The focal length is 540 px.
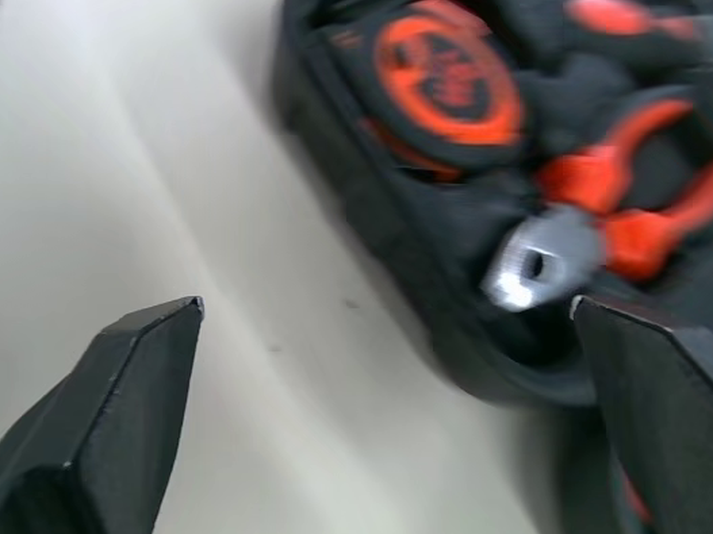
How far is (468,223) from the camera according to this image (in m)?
0.15

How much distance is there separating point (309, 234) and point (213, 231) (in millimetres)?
28

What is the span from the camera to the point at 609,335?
0.09 metres

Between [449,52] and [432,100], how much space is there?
23 mm

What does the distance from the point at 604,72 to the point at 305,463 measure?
166 millimetres

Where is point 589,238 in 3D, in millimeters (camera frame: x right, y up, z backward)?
(69, 8, -161)

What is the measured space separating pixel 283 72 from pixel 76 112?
0.197 ft

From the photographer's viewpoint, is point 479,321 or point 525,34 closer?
point 479,321

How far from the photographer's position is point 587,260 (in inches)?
6.20

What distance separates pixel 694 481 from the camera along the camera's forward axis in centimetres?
6.8

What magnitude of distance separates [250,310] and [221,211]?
0.03 metres

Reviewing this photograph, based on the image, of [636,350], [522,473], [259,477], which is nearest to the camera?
[636,350]

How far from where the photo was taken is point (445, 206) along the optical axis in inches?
5.82

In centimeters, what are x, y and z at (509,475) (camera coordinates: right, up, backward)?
(4.5, -6.2, -15.7)

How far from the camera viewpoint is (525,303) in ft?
0.47

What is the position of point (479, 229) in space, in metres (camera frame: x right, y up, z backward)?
(0.034, 0.010, -0.150)

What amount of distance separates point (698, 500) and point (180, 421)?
0.08 metres

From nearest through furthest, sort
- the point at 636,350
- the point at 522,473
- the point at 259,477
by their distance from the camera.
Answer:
the point at 636,350 < the point at 259,477 < the point at 522,473

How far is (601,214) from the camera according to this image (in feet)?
0.55

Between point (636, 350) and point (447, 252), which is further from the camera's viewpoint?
point (447, 252)

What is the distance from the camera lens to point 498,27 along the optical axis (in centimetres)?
18.8

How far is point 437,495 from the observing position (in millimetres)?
146
